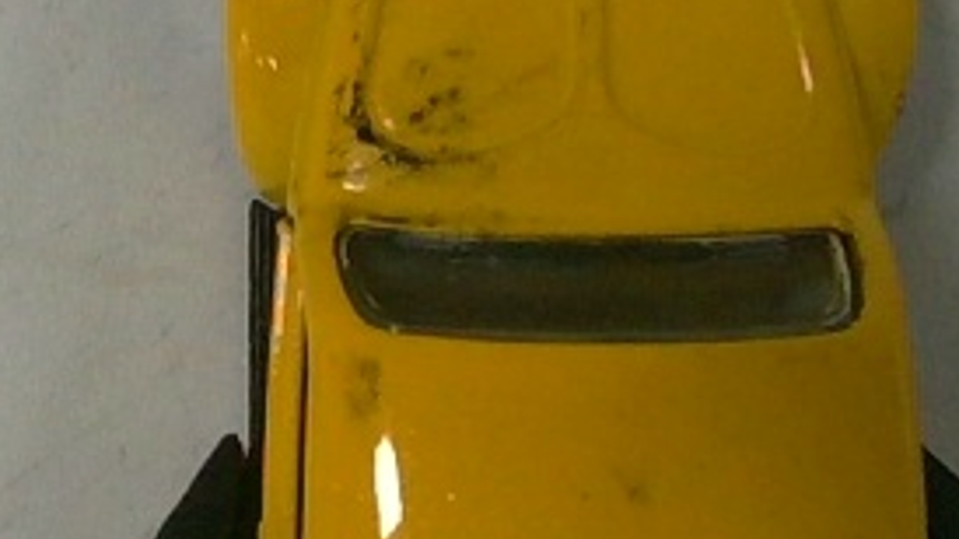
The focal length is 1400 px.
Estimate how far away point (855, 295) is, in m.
0.081
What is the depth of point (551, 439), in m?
0.075
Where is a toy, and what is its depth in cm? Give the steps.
Location: (586, 358)
Edge pixels: (269, 380), (916, 369)
Span in pixels = √((916 − 269)² + (380 − 369)²) = 647 px
Real span ≈ 3.7 cm
Distance from the camera = focal length × real span ÷ span in pixels = 1400 × 3.7 ÷ 647 = 8.0 cm
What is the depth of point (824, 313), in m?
0.080
